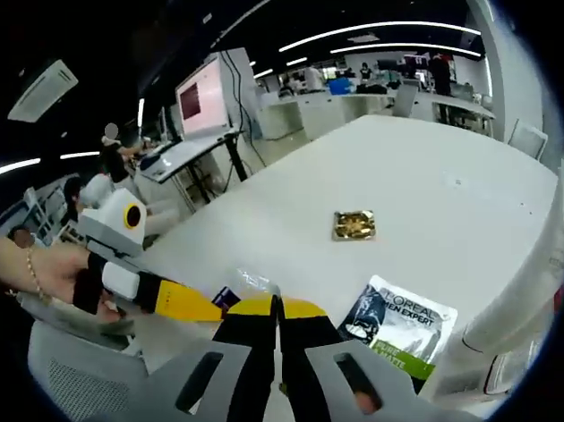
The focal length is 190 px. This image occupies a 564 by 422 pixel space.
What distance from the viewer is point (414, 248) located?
0.202 metres

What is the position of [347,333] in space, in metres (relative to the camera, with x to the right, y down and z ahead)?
(0.065, 0.119, 0.150)

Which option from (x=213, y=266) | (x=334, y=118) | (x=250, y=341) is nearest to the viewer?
(x=250, y=341)

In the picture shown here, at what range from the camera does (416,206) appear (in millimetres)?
260

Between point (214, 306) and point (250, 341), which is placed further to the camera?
point (214, 306)

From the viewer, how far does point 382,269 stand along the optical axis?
19.8cm

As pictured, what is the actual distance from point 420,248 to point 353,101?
8.565 ft

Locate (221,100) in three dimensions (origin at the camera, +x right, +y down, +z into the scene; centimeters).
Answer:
(-16.8, -31.1, 44.8)

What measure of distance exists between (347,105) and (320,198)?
240.1cm

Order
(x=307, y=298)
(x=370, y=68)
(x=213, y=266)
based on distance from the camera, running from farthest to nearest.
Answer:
(x=370, y=68), (x=213, y=266), (x=307, y=298)

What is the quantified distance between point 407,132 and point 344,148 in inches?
11.50

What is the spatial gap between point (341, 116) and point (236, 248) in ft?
8.105

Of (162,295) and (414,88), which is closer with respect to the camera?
(162,295)

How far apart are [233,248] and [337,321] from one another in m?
0.202

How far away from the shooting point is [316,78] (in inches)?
147.18

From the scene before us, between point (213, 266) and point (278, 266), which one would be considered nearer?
point (278, 266)

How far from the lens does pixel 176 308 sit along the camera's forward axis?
0.336 ft

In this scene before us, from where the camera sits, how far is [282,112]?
3.358 meters

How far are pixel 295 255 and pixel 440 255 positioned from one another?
0.665 ft

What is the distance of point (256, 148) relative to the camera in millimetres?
3428

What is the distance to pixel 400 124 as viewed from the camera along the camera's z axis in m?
0.630

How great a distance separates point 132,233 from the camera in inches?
6.10

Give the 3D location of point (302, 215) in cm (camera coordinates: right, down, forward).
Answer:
(3.5, 0.7, 32.7)
